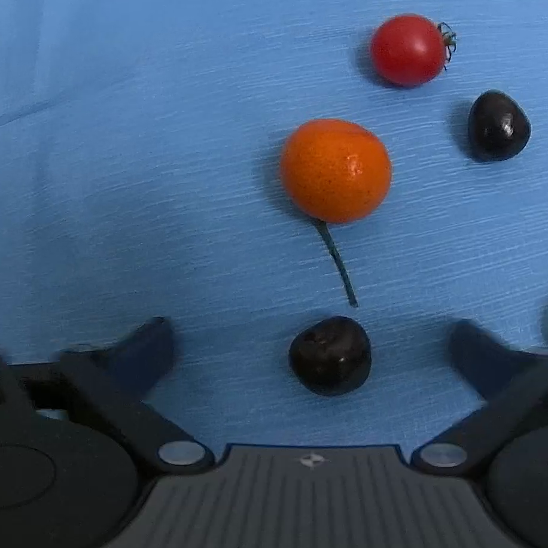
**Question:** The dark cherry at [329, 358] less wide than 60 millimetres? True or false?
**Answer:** True

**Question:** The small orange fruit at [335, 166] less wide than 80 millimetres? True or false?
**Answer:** True

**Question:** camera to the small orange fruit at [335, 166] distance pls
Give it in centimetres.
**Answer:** That's 14.2 centimetres.

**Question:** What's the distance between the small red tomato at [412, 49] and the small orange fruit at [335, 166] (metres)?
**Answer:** About 0.065 metres, straight-line.

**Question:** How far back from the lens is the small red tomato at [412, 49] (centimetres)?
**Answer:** The small red tomato at [412, 49] sits about 16.7 centimetres away.

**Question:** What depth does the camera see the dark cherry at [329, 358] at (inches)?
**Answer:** Depth: 5.3 inches.

